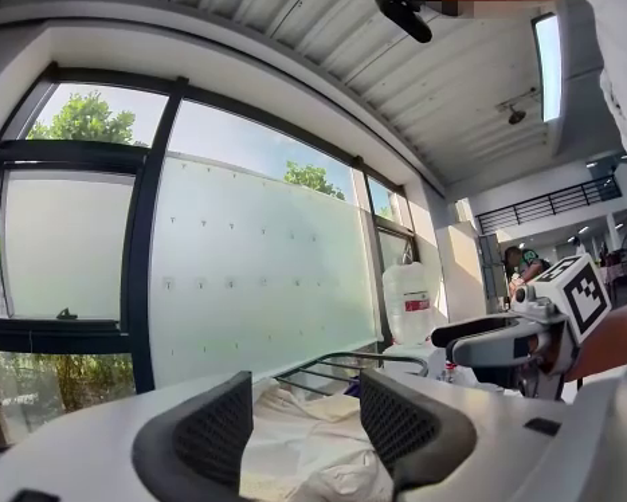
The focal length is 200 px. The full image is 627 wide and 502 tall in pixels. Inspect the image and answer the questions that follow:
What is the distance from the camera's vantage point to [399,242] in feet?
7.59

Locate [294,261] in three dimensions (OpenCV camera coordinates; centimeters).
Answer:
(-11.8, 6.2, 125.9)

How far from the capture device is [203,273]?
89.2 cm

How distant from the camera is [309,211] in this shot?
1460 mm

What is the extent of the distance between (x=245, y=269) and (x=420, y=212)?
2257 mm

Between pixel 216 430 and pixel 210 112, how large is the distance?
5.280ft

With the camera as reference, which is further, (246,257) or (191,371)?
(246,257)

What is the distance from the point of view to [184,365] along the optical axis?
28.06 inches

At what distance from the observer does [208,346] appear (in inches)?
31.76

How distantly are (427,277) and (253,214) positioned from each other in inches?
42.03

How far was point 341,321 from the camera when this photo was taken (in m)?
1.39

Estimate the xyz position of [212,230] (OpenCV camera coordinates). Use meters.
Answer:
(-0.516, -0.116, 0.977)

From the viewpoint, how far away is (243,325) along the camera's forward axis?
94.5 cm

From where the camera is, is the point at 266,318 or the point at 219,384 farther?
the point at 266,318

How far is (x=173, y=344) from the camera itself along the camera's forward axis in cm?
71.5

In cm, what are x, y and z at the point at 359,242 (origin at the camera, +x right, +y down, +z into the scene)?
(40.0, -8.0, 176.3)

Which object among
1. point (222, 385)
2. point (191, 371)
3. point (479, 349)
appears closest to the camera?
point (222, 385)

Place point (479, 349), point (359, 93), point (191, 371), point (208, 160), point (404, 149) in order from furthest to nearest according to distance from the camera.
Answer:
point (404, 149) → point (359, 93) → point (208, 160) → point (191, 371) → point (479, 349)

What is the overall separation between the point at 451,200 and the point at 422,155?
3.969ft

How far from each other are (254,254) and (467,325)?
1.02m

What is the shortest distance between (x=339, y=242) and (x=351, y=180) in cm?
76.0

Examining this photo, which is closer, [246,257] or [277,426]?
[277,426]

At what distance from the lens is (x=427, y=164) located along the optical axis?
100.31 inches
